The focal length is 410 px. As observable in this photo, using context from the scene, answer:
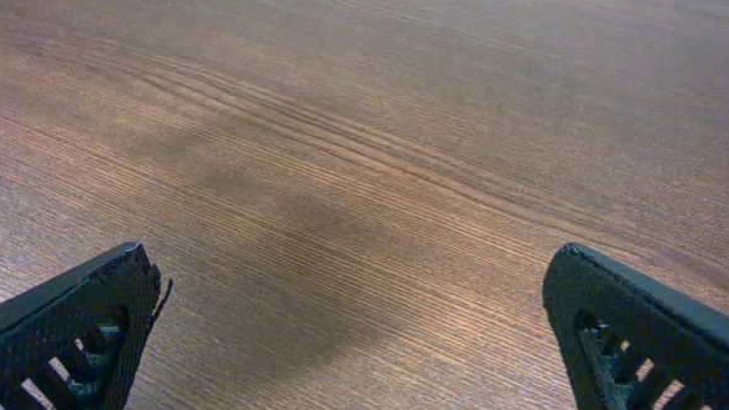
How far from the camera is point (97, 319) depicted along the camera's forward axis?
0.078m

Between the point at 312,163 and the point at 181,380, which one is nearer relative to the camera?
the point at 181,380

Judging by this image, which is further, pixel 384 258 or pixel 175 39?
pixel 175 39

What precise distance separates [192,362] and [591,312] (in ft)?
0.665

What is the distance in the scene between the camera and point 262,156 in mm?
325

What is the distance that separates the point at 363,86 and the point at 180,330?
0.910 ft

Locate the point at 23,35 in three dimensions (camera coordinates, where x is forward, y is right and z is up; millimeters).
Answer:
(420, -371, 184)

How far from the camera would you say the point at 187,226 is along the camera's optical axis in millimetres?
275

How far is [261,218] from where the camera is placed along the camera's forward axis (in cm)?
28.4

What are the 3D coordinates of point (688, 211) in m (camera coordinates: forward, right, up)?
(0.320, 0.252, -0.005)

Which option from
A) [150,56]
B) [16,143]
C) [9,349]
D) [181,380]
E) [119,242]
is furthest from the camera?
[150,56]

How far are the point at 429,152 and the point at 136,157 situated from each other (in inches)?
9.36

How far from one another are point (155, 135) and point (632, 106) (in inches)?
17.14

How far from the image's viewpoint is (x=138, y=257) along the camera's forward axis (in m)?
0.090

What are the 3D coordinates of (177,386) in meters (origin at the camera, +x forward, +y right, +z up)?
(0.208, -0.098, -0.095)

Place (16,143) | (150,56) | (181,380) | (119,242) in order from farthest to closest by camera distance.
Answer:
1. (150,56)
2. (16,143)
3. (119,242)
4. (181,380)

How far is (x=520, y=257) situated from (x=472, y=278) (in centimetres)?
4.1

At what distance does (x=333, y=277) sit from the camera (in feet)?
0.846

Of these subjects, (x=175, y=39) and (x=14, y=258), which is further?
(x=175, y=39)

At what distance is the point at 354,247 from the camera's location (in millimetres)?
274

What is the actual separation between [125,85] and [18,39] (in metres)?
0.160

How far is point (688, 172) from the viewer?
343 millimetres

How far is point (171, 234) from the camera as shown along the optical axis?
0.884 feet
